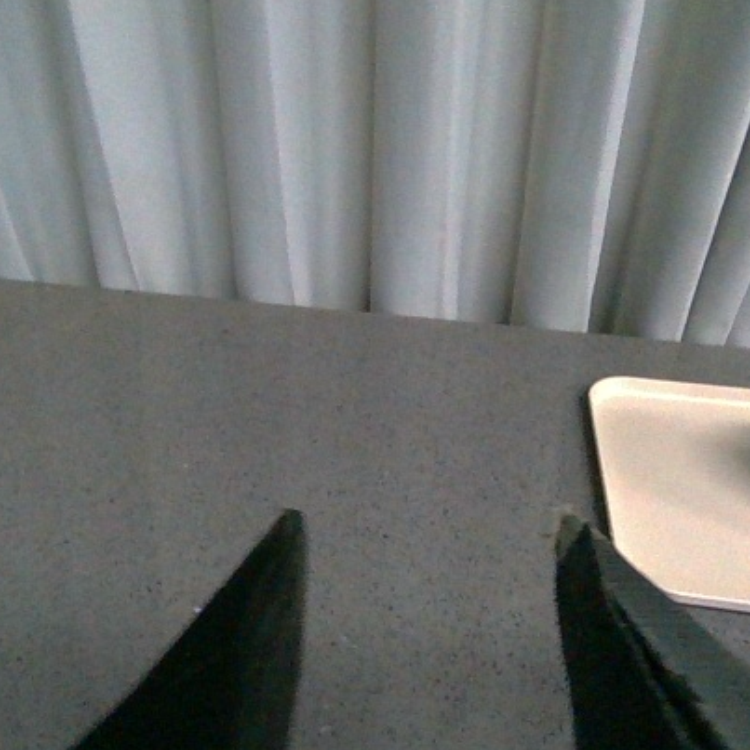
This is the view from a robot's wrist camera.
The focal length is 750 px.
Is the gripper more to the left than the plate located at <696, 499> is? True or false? True
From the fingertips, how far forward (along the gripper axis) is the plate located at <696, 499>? 301 millimetres
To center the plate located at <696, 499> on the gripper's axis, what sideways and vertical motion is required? Right by 211 millimetres, down by 240 millimetres
